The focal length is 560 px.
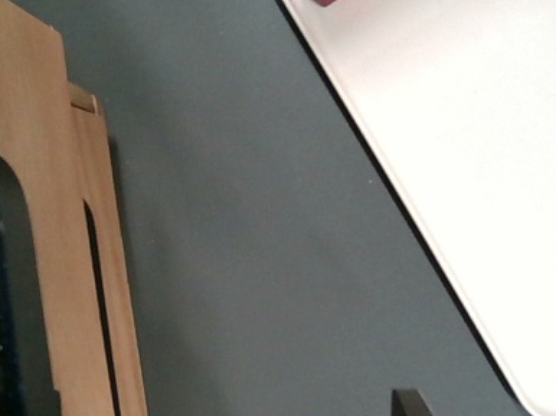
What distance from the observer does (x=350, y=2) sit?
370mm

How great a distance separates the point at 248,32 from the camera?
0.38 meters

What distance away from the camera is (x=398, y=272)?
0.37 m

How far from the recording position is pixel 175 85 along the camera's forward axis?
0.39 meters

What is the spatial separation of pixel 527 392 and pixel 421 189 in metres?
0.15

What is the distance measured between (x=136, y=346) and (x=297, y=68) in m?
0.22

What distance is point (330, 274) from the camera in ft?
1.24

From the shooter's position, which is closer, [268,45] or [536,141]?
[536,141]

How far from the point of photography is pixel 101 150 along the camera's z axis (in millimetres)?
367

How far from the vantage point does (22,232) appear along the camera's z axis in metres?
0.12

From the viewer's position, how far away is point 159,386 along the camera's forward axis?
39.6 centimetres

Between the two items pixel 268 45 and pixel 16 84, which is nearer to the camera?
pixel 16 84

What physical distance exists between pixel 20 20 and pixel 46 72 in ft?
0.08

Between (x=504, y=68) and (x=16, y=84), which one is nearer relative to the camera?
(x=16, y=84)

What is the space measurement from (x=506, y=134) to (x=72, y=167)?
0.27m

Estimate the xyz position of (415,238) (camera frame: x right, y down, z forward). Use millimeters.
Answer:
(90, 20, 369)

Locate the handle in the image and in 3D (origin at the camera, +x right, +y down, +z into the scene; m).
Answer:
[7, 294], at (-0.057, 0.018, 0.115)

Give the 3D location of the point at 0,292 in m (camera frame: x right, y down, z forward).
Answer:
(-0.059, 0.018, 0.115)
